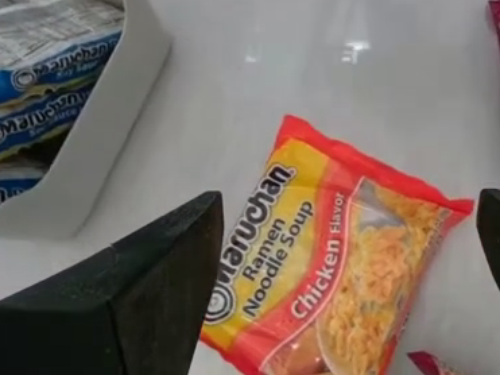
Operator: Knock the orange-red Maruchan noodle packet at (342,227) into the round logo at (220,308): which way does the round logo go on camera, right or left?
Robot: left
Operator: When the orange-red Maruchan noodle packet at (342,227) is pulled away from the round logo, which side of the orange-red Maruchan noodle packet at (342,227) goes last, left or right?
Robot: left
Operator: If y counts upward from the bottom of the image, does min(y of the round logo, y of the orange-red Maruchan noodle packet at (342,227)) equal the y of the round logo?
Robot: yes
